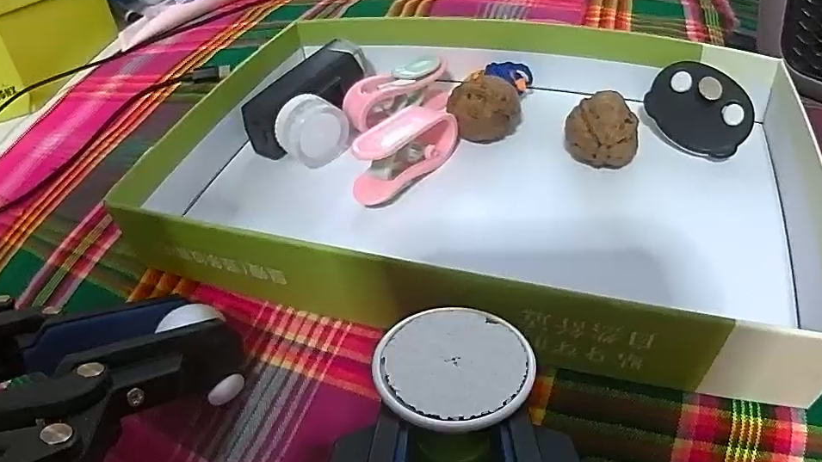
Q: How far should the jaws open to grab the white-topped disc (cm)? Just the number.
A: 3.4
